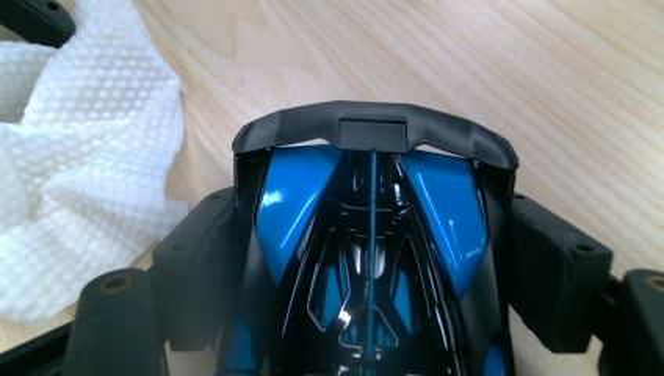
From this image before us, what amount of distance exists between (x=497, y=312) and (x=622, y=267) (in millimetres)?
68

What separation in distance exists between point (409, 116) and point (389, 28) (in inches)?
3.52

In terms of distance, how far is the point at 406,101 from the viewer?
12.9 cm

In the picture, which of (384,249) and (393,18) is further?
(393,18)

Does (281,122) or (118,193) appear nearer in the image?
(281,122)

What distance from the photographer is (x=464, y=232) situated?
69mm

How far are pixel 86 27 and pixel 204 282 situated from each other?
115 millimetres

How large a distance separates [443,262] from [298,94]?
0.292ft

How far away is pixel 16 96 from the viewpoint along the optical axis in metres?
0.12

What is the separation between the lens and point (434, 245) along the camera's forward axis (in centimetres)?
6.8

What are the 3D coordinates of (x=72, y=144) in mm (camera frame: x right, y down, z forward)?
(-86, -15, 113)

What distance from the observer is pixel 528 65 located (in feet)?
0.45

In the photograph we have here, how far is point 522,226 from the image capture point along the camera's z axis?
7.4 centimetres

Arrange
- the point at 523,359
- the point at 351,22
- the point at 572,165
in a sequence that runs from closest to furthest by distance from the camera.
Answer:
the point at 523,359 < the point at 572,165 < the point at 351,22

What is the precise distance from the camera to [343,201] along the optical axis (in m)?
0.07

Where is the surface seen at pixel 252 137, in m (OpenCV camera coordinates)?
(-0.018, -0.012, 0.078)

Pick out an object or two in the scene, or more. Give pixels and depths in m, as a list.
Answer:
- wipe [85, 179]: 0.103 m
- car [368, 227]: 0.072 m

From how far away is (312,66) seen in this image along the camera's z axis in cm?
13.7
